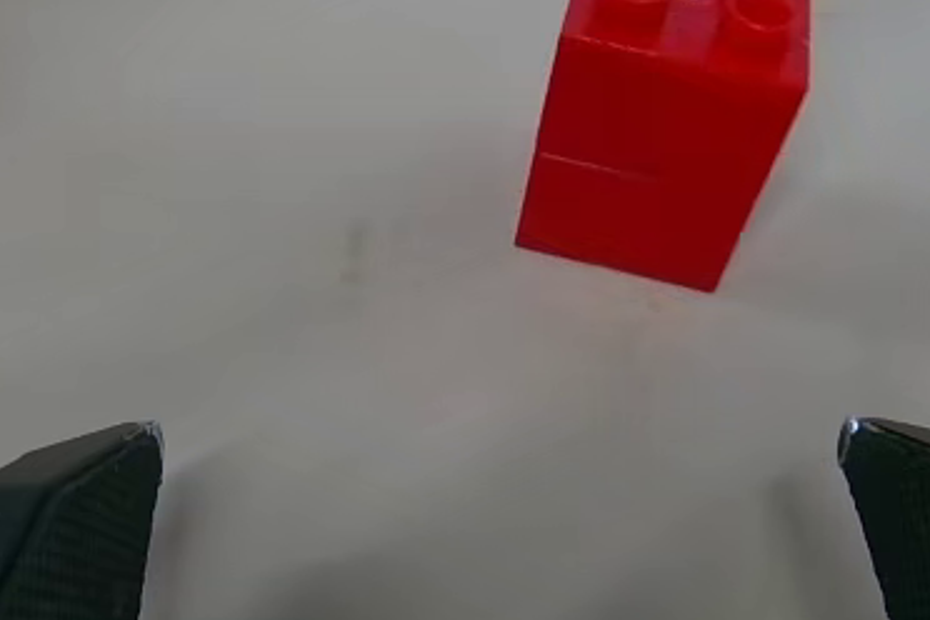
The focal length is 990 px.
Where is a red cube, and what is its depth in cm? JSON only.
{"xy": [678, 88], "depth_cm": 12.2}
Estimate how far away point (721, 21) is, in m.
0.123
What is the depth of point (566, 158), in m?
0.135
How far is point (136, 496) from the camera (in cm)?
9.2
